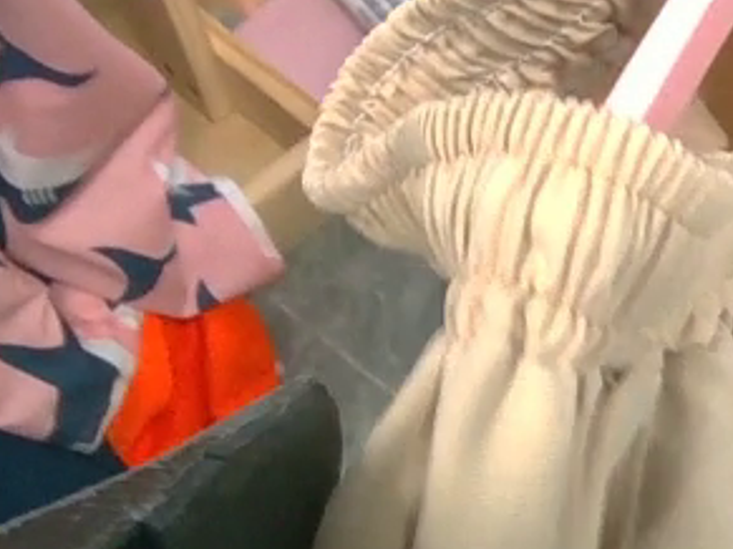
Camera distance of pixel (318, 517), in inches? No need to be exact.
5 inches
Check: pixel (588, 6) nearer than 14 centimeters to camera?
no
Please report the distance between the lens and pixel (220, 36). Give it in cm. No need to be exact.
65 centimeters
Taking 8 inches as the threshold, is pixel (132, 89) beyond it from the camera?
yes
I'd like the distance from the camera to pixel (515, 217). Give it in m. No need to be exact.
0.15 meters
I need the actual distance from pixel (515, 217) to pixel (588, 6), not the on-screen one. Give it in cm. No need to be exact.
9 centimeters
